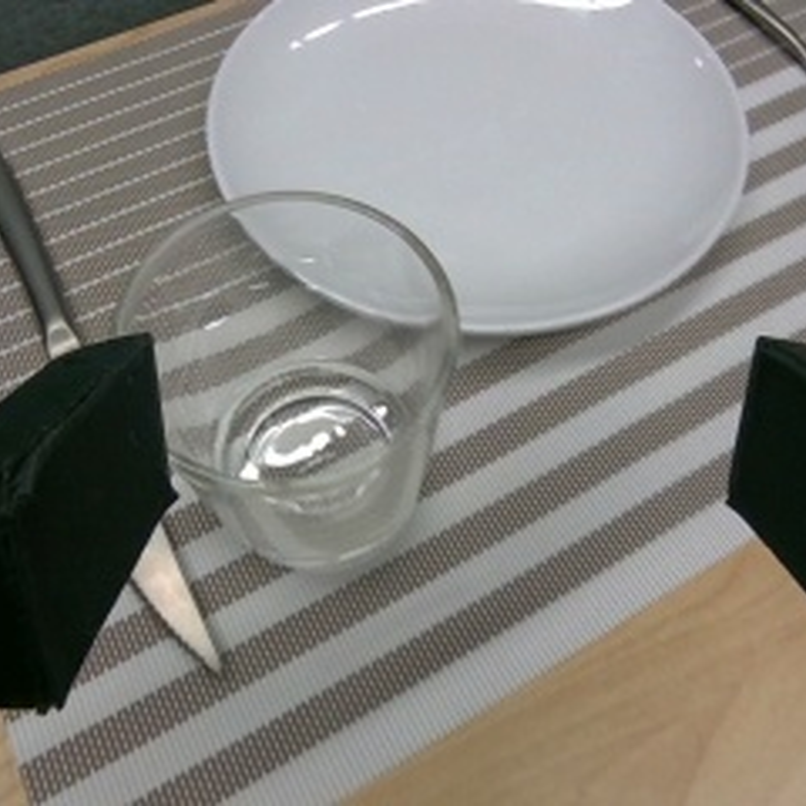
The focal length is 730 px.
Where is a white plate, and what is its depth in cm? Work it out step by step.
Pixel: (528, 125)
Edge pixels: (213, 166), (743, 166)
Size in the image = 743 - 213 = 530 px
Real size ≈ 19.2 cm
Depth = focal length * real size / size in the image = 730 * 19.2 / 530 = 26.4 cm
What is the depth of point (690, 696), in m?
0.200
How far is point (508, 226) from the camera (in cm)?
26.4
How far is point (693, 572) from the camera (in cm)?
21.5
